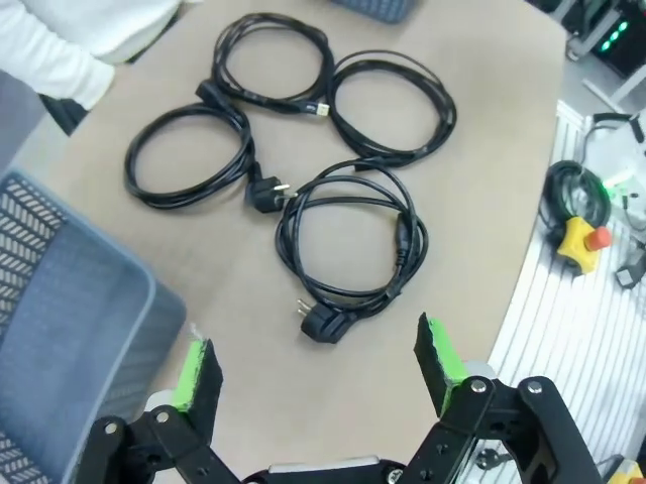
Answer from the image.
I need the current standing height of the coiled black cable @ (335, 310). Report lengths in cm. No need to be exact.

around 3cm

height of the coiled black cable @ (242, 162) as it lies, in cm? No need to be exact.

around 2cm

